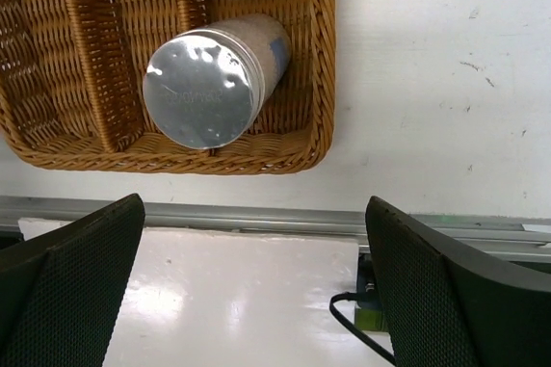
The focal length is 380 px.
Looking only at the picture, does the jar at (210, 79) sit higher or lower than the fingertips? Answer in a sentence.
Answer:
The jar at (210, 79) is higher in the picture.
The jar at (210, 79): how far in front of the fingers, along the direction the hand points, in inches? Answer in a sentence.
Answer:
Counting only the direction the gripper points, the jar at (210, 79) is ahead of the jaw tips by 2.4in.
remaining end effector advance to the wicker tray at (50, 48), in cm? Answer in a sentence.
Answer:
Moving straight along its axis, the tool tip reaches the level of the wicker tray at (50, 48) after 22.1cm.
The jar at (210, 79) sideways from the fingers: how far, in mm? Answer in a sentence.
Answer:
Measured sideways from the fingers, the position of the jar at (210, 79) is 22mm left.
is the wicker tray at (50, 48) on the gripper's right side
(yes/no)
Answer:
No
